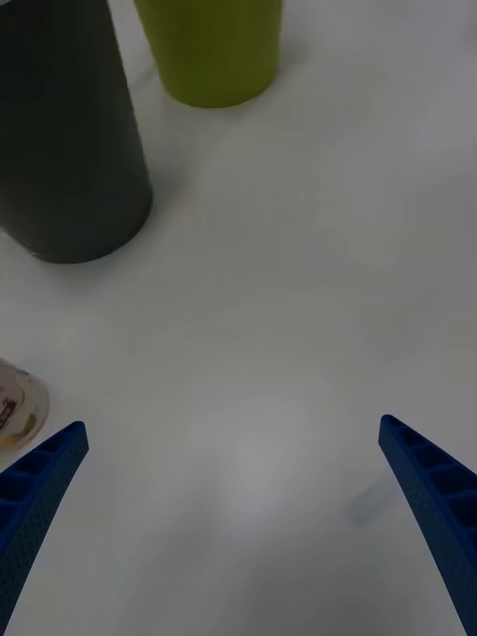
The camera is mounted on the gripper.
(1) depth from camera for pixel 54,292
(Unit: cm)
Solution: roughly 39cm
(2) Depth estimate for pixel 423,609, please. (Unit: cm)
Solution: roughly 26cm
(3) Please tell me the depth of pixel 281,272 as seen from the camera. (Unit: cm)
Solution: roughly 38cm
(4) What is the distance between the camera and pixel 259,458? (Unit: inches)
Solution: roughly 12in
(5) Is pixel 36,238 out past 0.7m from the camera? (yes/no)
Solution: no
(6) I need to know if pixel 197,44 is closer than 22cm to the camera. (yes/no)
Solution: no
